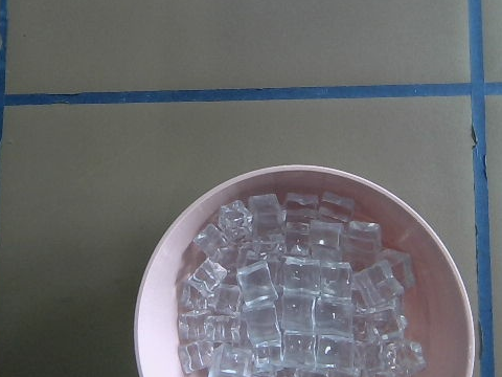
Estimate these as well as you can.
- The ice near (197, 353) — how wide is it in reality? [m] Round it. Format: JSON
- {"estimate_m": 0.02}
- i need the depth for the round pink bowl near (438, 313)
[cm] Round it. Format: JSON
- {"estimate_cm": 31}
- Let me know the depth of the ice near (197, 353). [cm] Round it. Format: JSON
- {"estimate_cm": 34}
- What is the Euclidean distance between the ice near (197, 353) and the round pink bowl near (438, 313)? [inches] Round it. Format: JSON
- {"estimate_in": 6}
